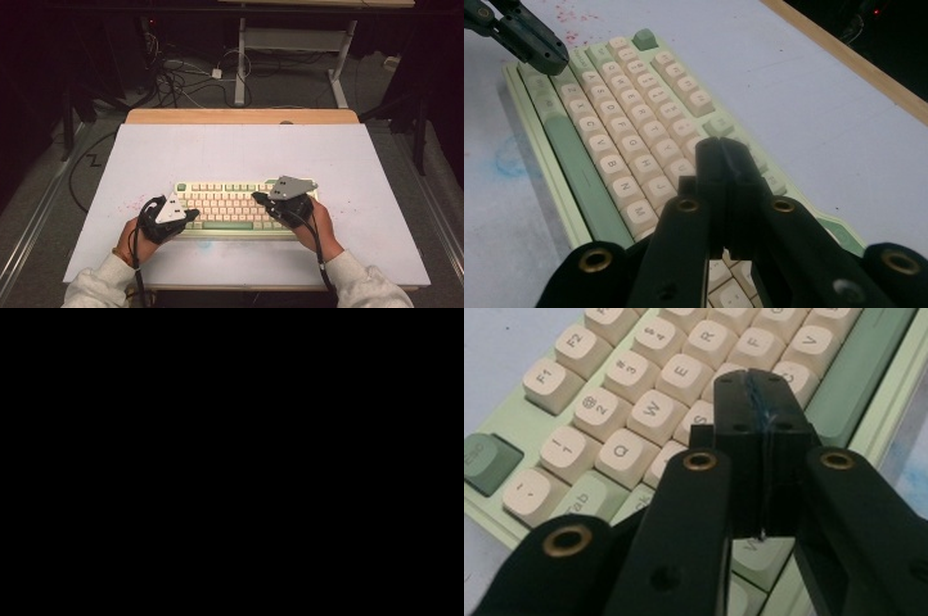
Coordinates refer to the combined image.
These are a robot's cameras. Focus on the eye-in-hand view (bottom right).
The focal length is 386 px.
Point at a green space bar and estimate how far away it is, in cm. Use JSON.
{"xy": [872, 322], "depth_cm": 14.5}
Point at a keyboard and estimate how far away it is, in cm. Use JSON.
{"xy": [705, 330], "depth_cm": 15.4}
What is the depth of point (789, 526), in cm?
8.5
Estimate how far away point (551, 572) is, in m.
0.053
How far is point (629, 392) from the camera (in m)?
0.146
